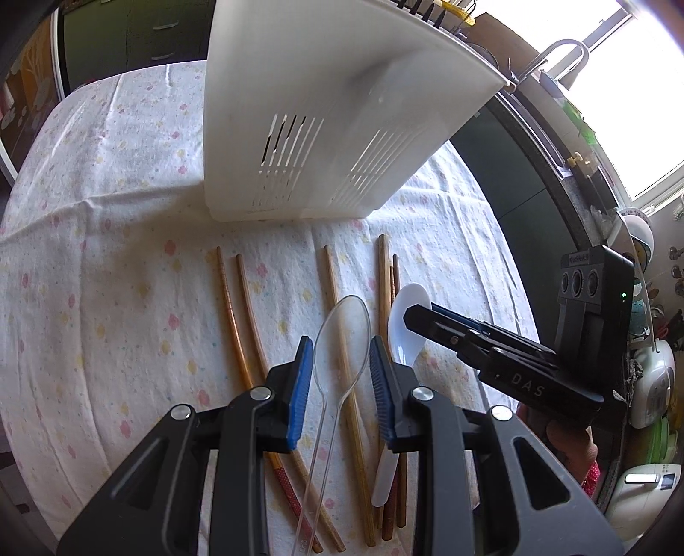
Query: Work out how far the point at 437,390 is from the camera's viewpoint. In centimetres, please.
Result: 19.3
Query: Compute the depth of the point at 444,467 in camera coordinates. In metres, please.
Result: 0.047
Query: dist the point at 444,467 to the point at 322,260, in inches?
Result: 6.3
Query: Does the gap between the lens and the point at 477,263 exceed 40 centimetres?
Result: No
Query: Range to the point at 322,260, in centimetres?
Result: 19.0
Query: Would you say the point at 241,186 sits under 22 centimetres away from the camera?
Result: Yes
